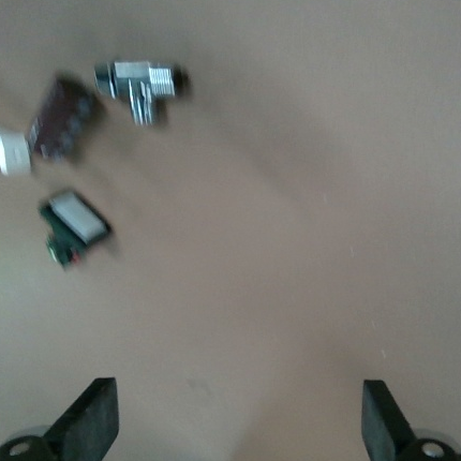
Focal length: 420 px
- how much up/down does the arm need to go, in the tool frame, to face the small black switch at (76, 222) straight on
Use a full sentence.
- Seen from the wrist camera, the small black switch at (76, 222) sits off the gripper axis vertically, at 0.066 meters up.
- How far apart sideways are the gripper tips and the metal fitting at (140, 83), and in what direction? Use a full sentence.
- Lining my fingers up with the metal fitting at (140, 83) takes a sideways move of 0.073 meters to the left.
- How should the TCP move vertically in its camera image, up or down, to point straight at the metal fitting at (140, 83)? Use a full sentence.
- In the camera picture, the jaws need to travel toward the metal fitting at (140, 83) by going up.
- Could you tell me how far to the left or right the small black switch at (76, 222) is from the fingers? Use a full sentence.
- Measured sideways from the fingers, the position of the small black switch at (76, 222) is 0.142 meters to the left.
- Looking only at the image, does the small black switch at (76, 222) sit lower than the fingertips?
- No.
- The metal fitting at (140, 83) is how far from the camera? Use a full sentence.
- Relative to the camera, the metal fitting at (140, 83) sits at a depth of 0.275 meters.
